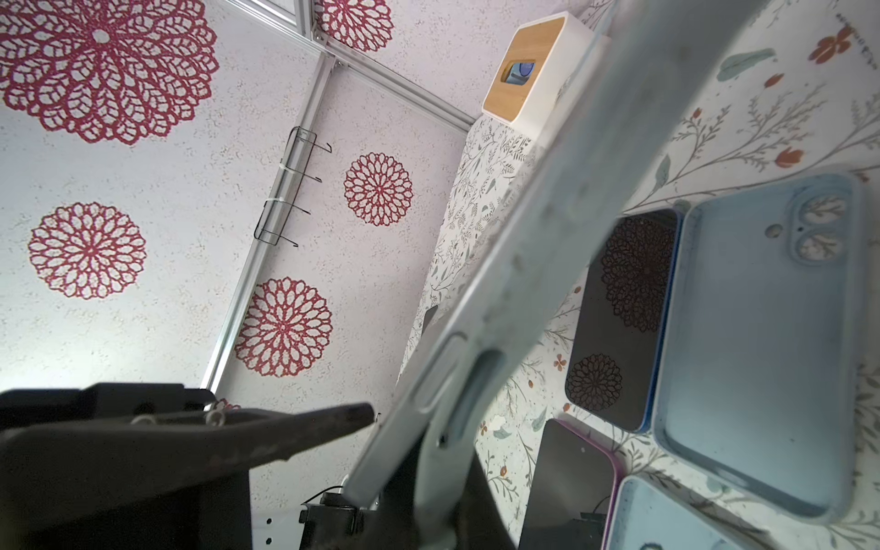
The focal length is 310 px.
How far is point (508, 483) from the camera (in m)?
0.296
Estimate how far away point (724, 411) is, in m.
0.166
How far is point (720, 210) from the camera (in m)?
0.196
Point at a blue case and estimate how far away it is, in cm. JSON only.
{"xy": [759, 363], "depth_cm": 15.9}
